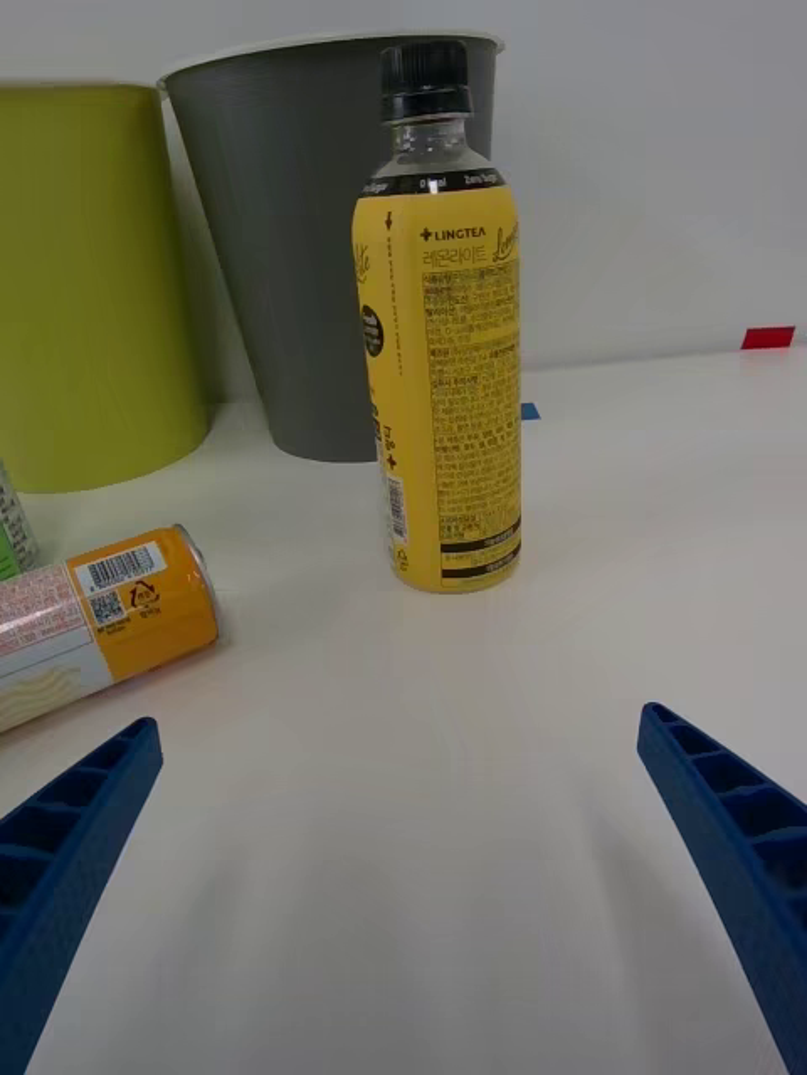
how long the yellow-orange plastic bottle is? Reply in plain English.
=> Estimated 0.203 m.
I want the one farther from the camera, the light green bin near (93, 284) or the pale pink can. Reply in plain English.
=> The light green bin is deeper.
Out of the yellow-orange plastic bottle and the gray bin near (303, 234), which is closer in? Reply in plain English.
=> That's the yellow-orange plastic bottle.
I'd like to know the distance between the yellow-orange plastic bottle near (443, 319) and the gray bin near (303, 234). Reply in plain English.
=> Straight line: 0.169 m.
